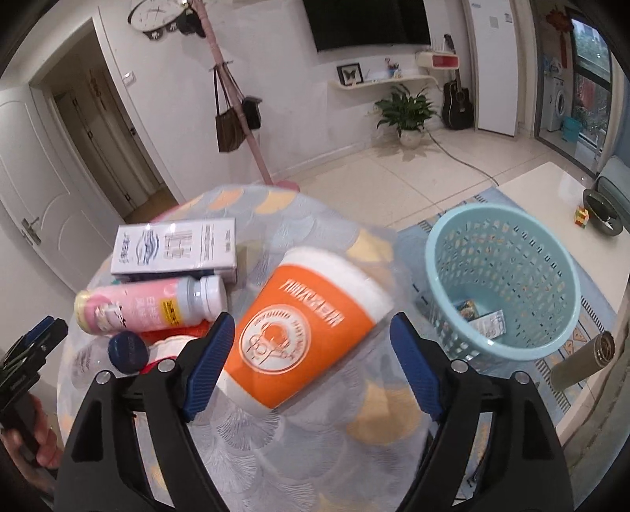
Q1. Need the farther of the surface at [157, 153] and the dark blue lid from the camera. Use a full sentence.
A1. Comparing the dark blue lid and the surface at [157, 153], the more distant object is the surface at [157, 153].

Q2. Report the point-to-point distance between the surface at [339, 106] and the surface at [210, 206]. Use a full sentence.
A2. The distance from the surface at [339, 106] to the surface at [210, 206] is 167.0 cm.

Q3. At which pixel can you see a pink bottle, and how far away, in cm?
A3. [146, 307], 16.6 cm

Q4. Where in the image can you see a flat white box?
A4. [175, 246]

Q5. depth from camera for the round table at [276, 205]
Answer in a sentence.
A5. The camera's distance to the round table at [276, 205] comes out to 29.6 cm.

